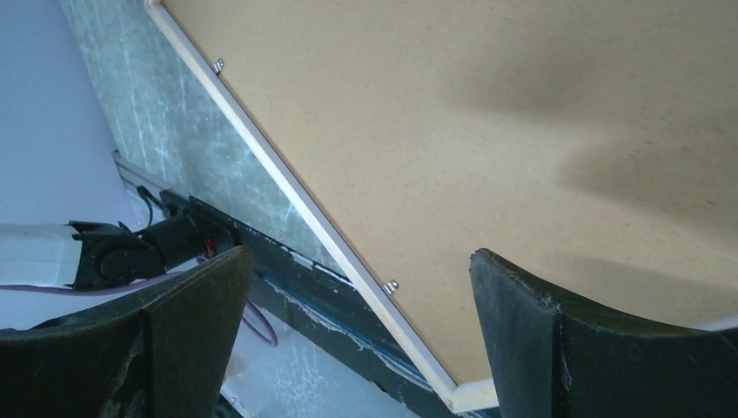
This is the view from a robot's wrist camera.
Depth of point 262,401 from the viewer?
67.7 cm.
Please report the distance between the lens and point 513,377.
10.4 cm.
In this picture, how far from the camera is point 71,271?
38.9 cm.
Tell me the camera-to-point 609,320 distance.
7.5 cm.
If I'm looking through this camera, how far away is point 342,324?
37.0 cm.
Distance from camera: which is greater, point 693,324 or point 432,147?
Point 432,147.
